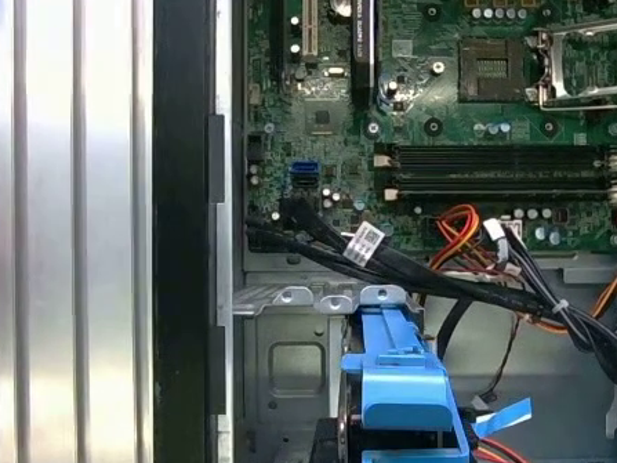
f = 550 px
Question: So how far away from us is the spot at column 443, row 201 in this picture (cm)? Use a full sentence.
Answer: The camera is separated from the spot at column 443, row 201 by 33.9 centimeters.

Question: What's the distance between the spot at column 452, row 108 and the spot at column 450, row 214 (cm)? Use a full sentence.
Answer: The Euclidean distance from the spot at column 452, row 108 to the spot at column 450, row 214 measures 8.2 centimeters.

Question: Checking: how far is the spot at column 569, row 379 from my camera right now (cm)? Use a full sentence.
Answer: Seen from the camera, the spot at column 569, row 379 lies at a depth of 35.6 centimeters.

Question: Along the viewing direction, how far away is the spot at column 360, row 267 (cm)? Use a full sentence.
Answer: The spot at column 360, row 267 sits 28.3 centimeters from the camera.

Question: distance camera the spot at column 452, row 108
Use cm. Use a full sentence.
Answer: Looking through the camera, the spot at column 452, row 108 is about 34.9 centimeters away.

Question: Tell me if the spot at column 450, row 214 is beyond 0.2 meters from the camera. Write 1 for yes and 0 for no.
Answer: 1

